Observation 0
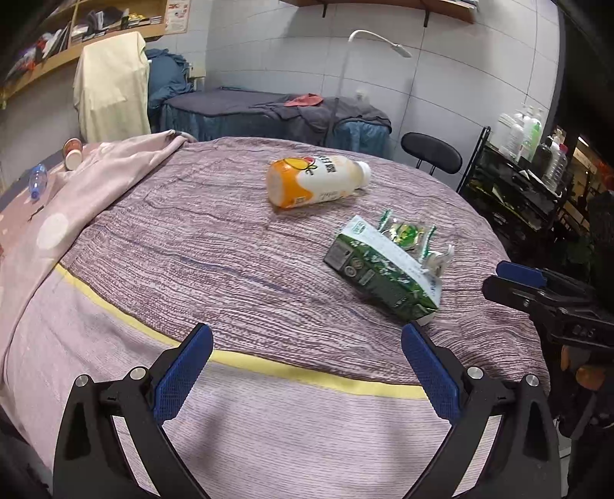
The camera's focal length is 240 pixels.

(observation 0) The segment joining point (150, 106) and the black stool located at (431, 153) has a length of 196.6 cm.
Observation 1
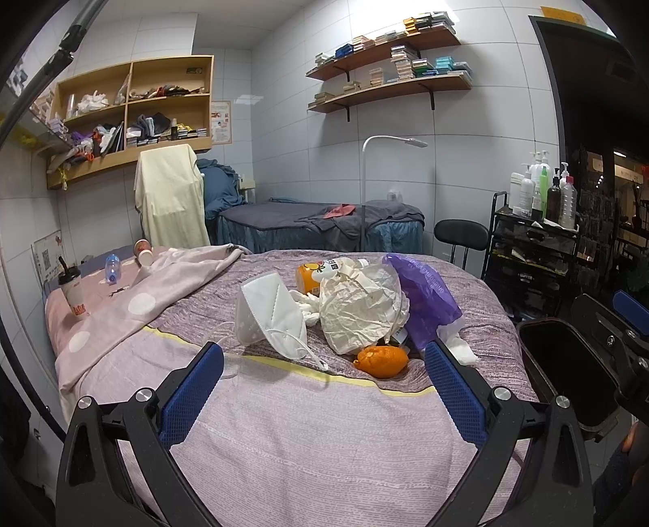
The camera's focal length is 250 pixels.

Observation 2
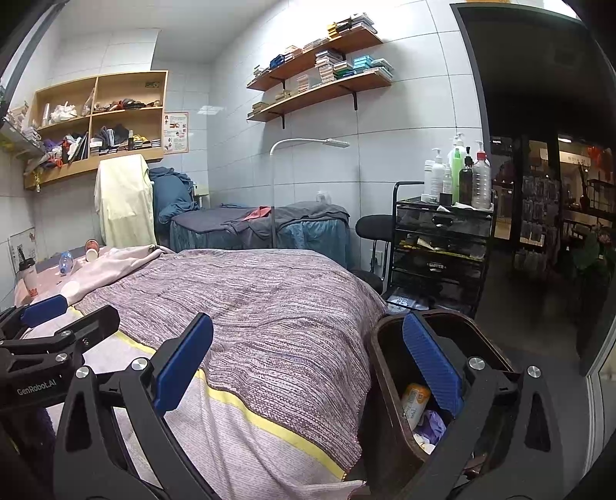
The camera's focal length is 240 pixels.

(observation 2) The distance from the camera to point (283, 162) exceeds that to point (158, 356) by 172.7 cm.
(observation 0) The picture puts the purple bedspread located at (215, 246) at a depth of 23.2 cm.
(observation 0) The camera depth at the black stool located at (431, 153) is 88.5 cm.
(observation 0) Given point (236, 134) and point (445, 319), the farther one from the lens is point (236, 134).
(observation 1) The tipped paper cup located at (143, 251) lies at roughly 77.2 cm from the camera.
